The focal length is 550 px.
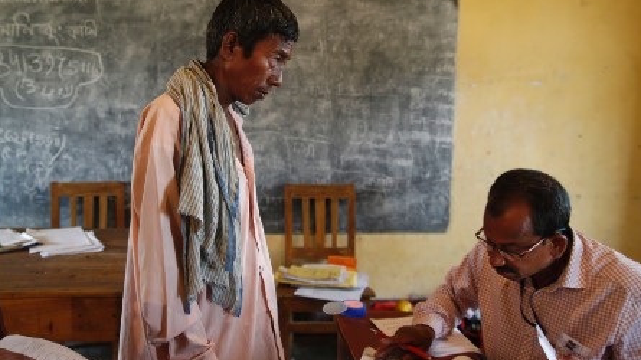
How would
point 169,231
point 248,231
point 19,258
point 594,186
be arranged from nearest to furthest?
point 169,231 → point 248,231 → point 19,258 → point 594,186

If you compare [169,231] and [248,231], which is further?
[248,231]

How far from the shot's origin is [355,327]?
160 centimetres

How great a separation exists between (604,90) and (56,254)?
3499 millimetres

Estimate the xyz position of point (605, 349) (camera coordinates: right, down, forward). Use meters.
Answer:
(0.64, 0.38, 1.30)

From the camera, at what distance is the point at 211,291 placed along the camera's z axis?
124 centimetres

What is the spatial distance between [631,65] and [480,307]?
9.81 ft

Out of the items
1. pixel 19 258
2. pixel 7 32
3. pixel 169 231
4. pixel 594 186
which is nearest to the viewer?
pixel 169 231

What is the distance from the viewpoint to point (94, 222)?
343 cm

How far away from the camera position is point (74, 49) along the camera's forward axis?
3364mm

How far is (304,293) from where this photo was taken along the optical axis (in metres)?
2.75

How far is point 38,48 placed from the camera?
3.33 meters

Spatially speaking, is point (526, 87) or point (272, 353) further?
point (526, 87)

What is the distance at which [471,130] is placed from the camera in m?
3.77

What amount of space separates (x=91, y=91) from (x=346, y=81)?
1.62m

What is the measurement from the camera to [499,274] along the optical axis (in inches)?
55.5

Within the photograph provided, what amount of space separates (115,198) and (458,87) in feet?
7.65

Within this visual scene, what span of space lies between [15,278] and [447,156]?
272 cm

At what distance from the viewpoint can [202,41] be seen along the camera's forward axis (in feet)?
11.4

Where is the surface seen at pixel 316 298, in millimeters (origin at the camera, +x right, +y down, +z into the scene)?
(-23, 592, 2730)

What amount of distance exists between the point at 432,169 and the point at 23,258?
255cm

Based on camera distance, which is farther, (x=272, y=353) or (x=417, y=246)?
(x=417, y=246)

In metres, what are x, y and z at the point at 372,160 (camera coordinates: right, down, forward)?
(0.33, -0.13, 3.69)
